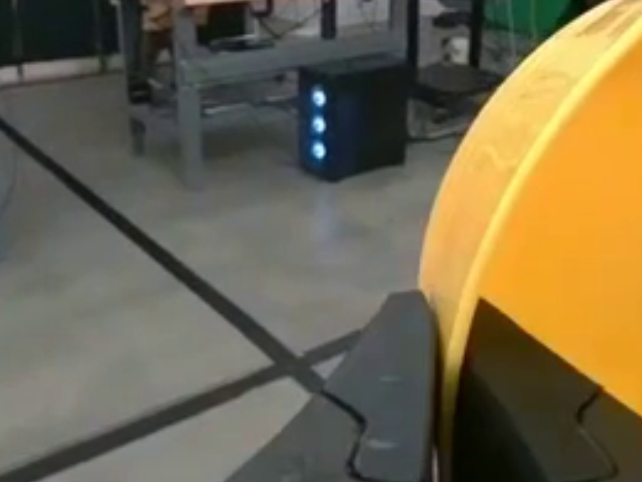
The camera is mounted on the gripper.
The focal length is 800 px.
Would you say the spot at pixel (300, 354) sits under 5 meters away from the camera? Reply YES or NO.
YES
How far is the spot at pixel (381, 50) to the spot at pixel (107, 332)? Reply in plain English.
roughly 1.93 meters
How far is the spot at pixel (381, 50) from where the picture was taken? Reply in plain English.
About 3.72 meters from the camera.
